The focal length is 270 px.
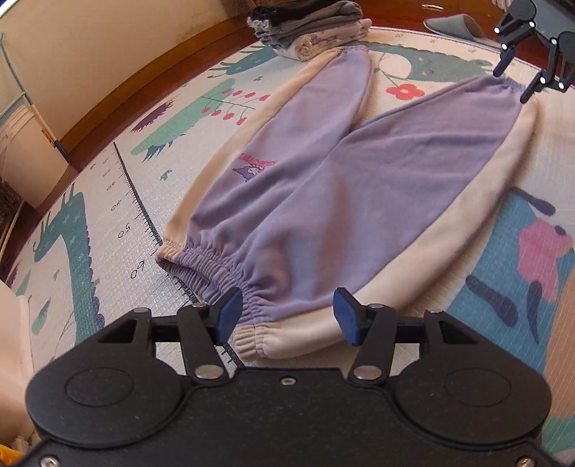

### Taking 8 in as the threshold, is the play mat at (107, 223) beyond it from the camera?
Yes

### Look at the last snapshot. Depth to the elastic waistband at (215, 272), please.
9.6 in

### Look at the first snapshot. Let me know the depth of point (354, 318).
3.9 in

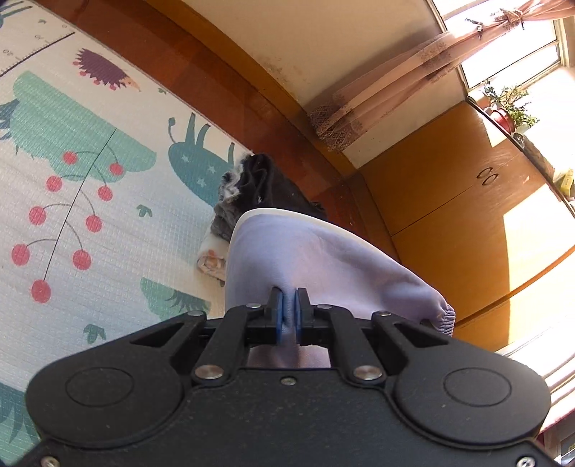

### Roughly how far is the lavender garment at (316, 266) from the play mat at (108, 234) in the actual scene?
10.6 in

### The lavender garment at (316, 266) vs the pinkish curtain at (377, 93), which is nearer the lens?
The lavender garment

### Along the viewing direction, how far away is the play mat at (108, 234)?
11.1 in

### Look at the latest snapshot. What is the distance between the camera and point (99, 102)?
13.6 in

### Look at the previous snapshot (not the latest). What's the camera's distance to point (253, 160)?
13.3 in

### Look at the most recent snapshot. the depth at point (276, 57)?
42.2 in

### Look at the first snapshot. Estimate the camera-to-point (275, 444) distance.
1.5 in

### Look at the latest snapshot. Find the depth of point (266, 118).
41.0 in

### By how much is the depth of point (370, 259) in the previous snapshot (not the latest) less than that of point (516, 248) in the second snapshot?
23.9 in

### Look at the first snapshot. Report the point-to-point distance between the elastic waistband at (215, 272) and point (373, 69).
17.5 in

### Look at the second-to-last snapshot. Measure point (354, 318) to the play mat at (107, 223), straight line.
18.6 in

